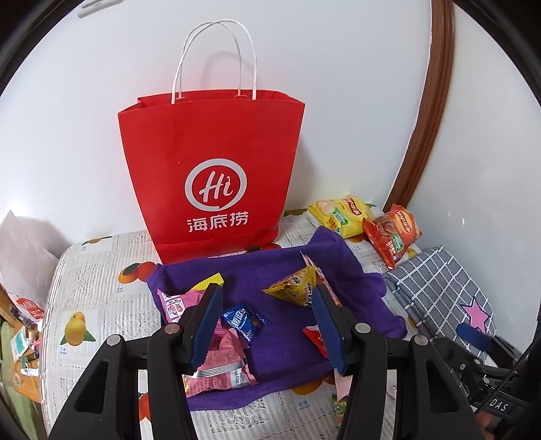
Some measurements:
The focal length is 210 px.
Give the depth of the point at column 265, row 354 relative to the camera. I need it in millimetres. 250mm
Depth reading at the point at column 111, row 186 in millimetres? 312mm
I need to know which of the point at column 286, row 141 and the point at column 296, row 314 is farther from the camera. the point at column 296, row 314
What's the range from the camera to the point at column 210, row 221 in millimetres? 309mm
